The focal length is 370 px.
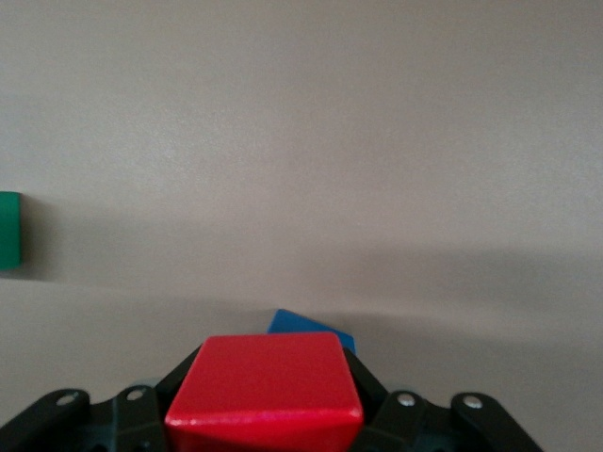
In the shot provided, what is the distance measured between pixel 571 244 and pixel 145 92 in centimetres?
26.9

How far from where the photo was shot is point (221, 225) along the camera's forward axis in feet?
0.74

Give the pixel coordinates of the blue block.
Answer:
(311, 328)

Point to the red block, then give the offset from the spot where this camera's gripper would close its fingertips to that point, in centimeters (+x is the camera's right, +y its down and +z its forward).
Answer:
(266, 392), offset (0.0, -1.2, -5.8)

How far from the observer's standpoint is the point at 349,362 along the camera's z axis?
134 mm

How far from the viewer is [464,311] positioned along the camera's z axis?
215 millimetres

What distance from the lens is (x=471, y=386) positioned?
8.56 inches

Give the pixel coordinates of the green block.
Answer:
[10,231]

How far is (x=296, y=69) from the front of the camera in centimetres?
21.5

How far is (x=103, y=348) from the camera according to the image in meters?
0.24

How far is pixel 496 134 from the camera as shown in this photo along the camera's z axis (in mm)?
208

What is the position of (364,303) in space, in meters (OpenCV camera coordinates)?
(0.036, 0.046, 0.220)

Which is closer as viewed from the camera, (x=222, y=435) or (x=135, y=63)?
(x=222, y=435)

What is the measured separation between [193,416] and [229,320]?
0.437 feet

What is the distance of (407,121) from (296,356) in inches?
5.94

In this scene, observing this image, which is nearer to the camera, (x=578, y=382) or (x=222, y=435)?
(x=222, y=435)

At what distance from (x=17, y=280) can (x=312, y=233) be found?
7.80 inches

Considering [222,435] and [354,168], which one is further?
[354,168]

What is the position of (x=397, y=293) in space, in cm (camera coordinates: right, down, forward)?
(5.6, 3.9, 21.8)

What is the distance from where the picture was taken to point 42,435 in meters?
0.09
